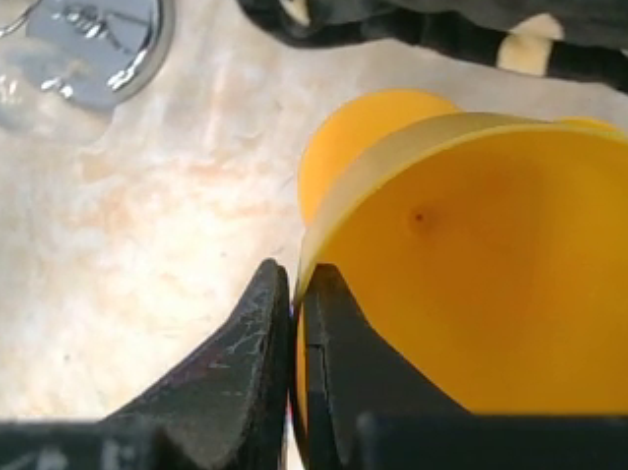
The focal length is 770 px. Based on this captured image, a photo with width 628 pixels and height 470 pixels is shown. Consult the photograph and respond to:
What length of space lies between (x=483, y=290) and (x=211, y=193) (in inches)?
17.69

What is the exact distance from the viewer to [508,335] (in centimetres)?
19.0

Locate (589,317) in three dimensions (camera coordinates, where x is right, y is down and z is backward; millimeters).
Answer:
(64, 19, -181)

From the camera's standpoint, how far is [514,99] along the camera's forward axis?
0.545 m

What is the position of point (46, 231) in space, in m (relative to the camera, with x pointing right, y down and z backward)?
(-0.235, -0.004, -0.681)

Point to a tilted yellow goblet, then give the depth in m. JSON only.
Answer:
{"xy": [542, 262], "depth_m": 0.190}

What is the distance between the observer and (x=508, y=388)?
18.2 centimetres

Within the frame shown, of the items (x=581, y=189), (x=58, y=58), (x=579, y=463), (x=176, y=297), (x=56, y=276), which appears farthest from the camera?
(x=56, y=276)

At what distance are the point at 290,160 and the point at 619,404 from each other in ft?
1.494

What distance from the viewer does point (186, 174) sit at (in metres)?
0.636

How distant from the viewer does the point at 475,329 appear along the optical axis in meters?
0.194

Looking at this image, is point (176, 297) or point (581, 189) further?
point (176, 297)

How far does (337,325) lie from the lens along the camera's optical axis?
0.108 meters

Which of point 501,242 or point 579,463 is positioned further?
point 501,242

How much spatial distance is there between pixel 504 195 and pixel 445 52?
0.389 m

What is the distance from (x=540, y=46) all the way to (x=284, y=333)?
0.467 m

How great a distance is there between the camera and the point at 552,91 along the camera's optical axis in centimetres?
53.6

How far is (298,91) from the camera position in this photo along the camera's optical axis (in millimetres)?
607
